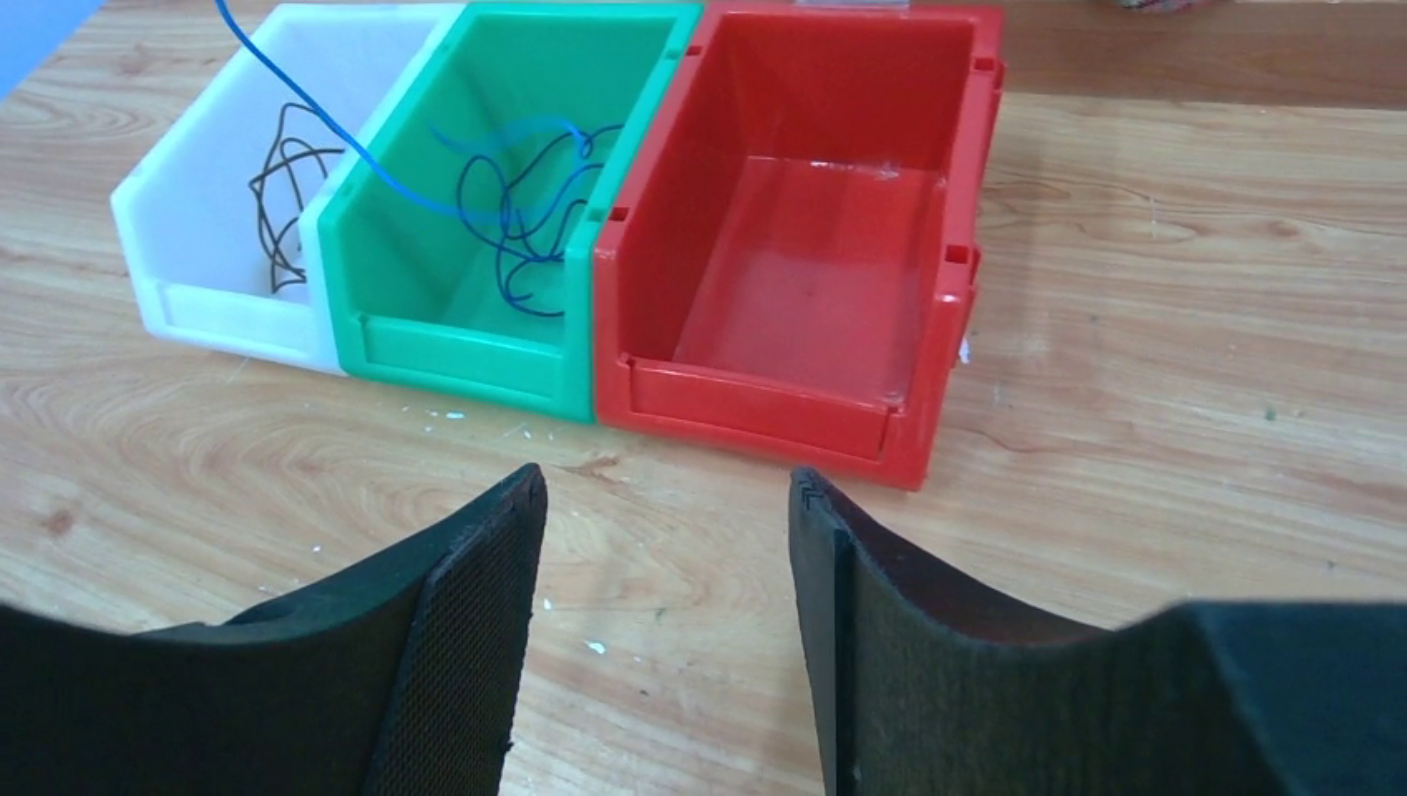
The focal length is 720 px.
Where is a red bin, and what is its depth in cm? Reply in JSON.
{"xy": [788, 256], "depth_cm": 32.4}
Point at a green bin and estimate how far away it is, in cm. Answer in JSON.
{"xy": [535, 62], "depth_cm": 34.5}
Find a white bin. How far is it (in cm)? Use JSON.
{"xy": [349, 48], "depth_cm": 37.4}
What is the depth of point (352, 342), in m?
0.296
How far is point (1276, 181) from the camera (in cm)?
29.8
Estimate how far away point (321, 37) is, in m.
0.371
